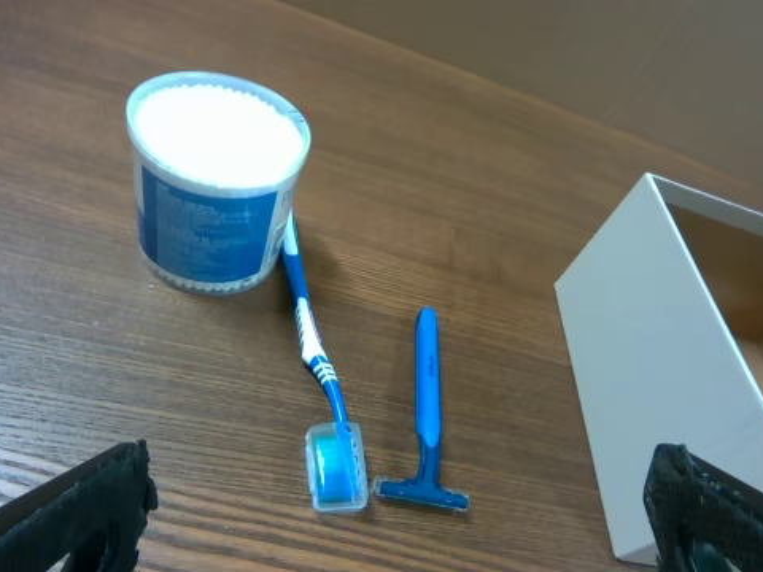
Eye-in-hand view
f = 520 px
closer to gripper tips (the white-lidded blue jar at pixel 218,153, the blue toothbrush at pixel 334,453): The blue toothbrush.
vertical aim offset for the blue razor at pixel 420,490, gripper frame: Down: 11.0 centimetres.
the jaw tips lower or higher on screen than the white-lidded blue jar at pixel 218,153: Lower.
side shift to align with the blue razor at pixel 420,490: Right: 0.9 centimetres.
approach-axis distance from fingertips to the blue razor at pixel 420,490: 9.6 centimetres.
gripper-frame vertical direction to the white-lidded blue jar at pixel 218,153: Up.
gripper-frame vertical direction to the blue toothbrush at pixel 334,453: Down.
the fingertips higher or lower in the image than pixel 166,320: Lower.
